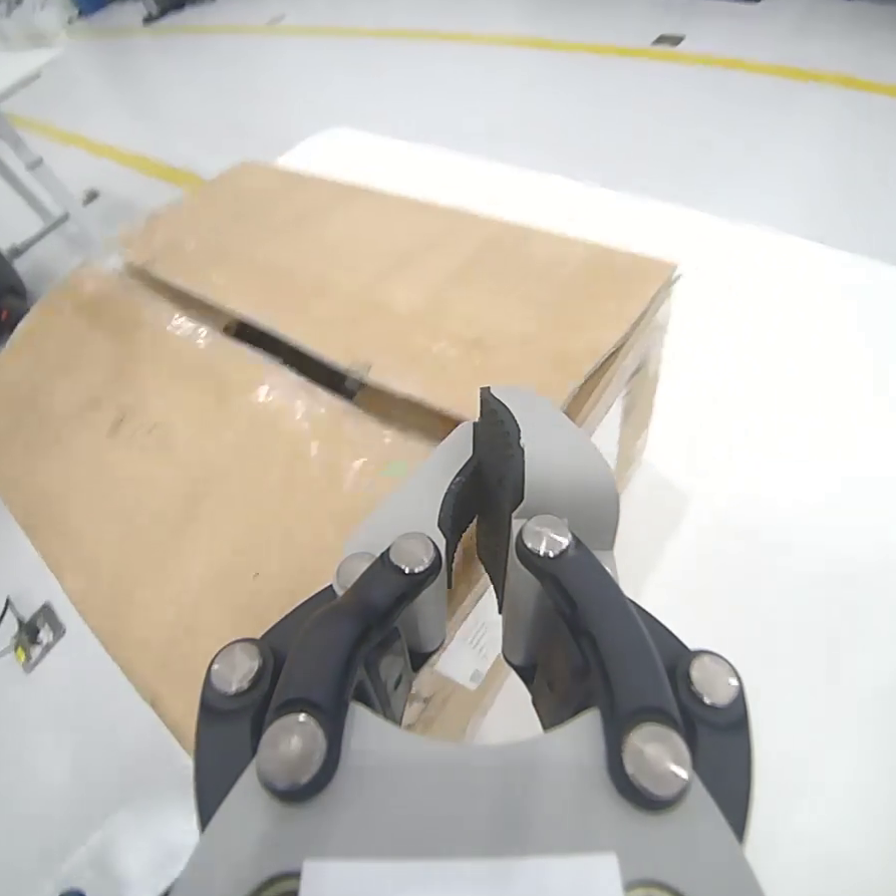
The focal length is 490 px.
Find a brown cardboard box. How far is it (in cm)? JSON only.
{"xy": [189, 483], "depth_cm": 18.2}
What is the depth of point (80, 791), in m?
0.82
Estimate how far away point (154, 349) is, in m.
0.22
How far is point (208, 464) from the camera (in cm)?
18.4
